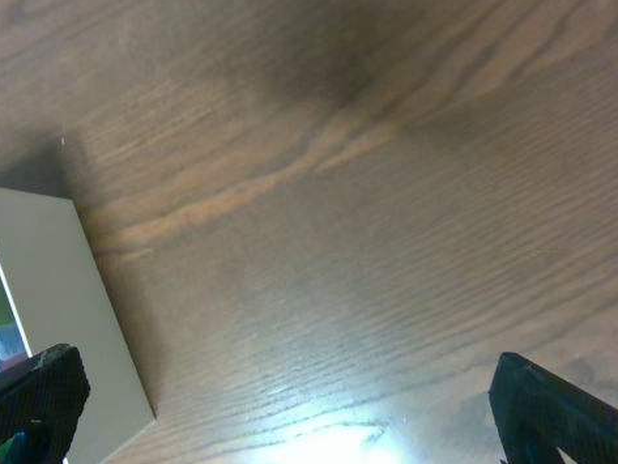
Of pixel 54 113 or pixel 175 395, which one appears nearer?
pixel 175 395

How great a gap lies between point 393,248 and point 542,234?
0.312ft

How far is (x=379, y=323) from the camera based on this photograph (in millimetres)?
297

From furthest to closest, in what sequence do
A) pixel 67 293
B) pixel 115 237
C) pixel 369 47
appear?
1. pixel 115 237
2. pixel 369 47
3. pixel 67 293

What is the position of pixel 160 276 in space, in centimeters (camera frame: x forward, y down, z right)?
(32.1, 3.4, -11.5)

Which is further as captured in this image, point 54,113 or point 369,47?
point 54,113

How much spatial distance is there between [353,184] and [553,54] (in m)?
0.157

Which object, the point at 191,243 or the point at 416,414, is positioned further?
the point at 191,243

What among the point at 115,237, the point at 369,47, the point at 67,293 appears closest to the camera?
the point at 67,293

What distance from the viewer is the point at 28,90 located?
1.141 ft

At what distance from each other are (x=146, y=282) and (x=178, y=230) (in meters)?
0.048

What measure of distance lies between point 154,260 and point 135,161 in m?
0.081

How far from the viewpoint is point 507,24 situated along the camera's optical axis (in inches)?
11.61

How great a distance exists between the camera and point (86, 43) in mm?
342

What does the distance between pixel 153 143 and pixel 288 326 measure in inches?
6.95

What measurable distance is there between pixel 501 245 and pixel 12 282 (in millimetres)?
308

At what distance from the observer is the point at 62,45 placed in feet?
1.133

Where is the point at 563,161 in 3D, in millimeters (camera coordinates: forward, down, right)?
(285, -46, 166)

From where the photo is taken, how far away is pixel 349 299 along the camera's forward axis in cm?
30.0

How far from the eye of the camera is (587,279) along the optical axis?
0.280 m

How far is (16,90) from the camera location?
1.146 feet

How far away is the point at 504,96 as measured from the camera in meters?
0.293

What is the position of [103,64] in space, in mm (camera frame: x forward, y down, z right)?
(338, -139, -170)
